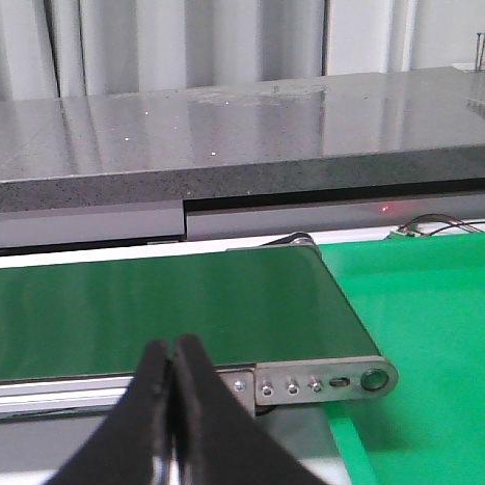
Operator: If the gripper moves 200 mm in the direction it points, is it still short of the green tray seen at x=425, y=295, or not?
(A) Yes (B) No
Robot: (A)
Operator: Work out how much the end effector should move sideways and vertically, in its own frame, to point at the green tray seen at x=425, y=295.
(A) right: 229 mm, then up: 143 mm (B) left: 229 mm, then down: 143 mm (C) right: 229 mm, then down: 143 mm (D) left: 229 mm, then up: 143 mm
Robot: (C)
